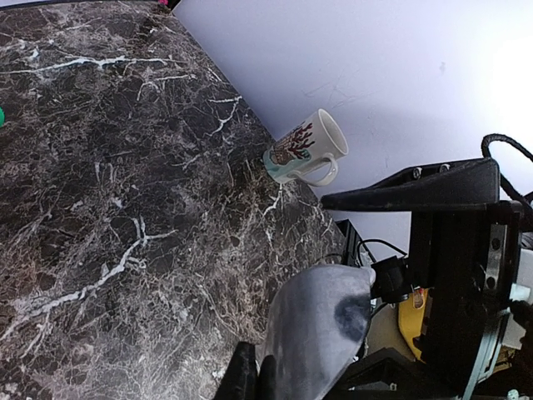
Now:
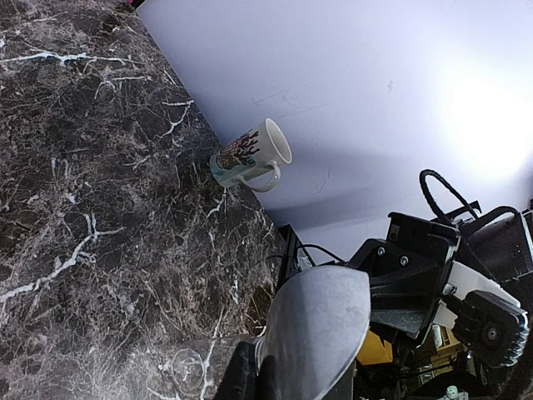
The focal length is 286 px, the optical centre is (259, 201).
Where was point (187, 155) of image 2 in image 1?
[239, 152]
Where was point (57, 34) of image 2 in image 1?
[93, 40]
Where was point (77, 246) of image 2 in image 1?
[125, 251]
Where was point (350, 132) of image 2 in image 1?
[405, 119]
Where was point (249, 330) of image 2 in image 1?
hidden
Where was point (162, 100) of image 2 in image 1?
[209, 97]
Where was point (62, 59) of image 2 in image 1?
[99, 64]
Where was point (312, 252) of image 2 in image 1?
[373, 246]
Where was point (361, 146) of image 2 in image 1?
[418, 133]
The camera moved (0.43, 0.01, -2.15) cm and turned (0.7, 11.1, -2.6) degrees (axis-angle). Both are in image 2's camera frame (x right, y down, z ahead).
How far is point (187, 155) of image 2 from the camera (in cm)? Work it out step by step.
Match in image 1: (239, 152)
Lens distortion: small
Without the rotation = (239, 152) rotated by (-0.7, -11.1, 2.6) degrees = (184, 152)
Shift in x = 184 - 187 = -3 px, too small to triangulate
Estimated depth ≈ 49.3 cm
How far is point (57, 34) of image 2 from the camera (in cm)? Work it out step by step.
Match in image 1: (93, 40)
Lens distortion: too large to triangulate
Estimated depth ≈ 29.5 cm
